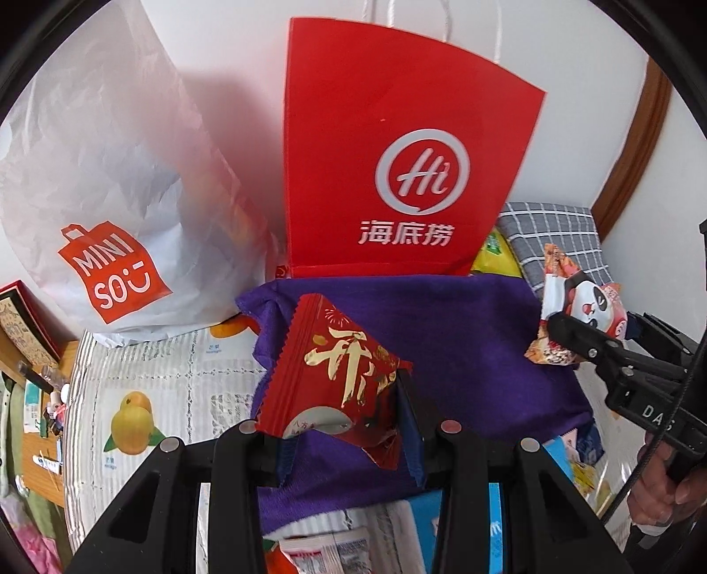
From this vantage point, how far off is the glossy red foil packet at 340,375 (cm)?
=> 8.6
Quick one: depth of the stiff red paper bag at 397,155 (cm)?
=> 18.3
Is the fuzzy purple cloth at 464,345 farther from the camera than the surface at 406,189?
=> Yes
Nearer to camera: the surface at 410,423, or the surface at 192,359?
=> surface at 410,423
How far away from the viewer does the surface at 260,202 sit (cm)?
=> 30.0
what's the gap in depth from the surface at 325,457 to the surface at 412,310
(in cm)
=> 10.6
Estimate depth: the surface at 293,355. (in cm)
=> 8.1
